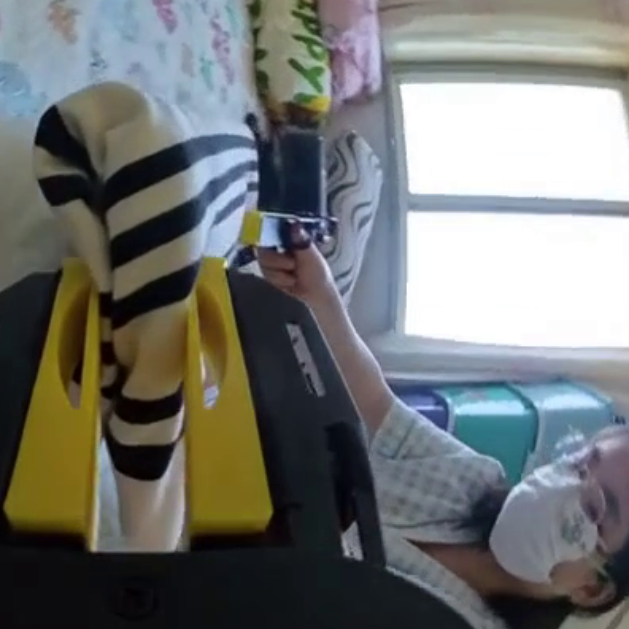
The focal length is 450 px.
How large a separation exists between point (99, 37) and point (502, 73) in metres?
2.640

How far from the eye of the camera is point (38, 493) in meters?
0.059

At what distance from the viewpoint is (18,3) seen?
1.272 feet

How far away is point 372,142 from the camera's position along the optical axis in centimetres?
229.8

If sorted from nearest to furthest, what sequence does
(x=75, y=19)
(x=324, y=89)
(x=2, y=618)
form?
1. (x=2, y=618)
2. (x=75, y=19)
3. (x=324, y=89)

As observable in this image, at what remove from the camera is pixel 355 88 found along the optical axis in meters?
2.060

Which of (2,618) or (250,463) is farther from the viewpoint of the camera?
(250,463)

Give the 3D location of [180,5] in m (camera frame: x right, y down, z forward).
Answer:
(-0.279, -0.757, 0.896)

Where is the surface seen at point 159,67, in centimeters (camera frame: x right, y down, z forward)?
(-30.0, -52.4, 81.1)

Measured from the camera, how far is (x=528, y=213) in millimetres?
2480

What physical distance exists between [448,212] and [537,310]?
2.398 feet

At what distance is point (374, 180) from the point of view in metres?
2.031

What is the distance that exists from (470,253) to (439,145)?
633mm

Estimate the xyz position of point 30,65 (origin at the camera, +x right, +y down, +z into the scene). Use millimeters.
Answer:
(-347, -324, 433)

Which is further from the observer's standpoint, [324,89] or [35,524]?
[324,89]

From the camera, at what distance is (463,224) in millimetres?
2496

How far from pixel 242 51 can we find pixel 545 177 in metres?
1.925

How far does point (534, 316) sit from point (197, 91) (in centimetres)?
215.8

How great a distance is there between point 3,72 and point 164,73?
512 millimetres

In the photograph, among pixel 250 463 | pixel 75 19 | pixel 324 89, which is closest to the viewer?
pixel 250 463

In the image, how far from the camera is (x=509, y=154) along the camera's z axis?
251.0 cm

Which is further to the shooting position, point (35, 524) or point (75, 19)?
point (75, 19)

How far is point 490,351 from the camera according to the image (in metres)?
2.106
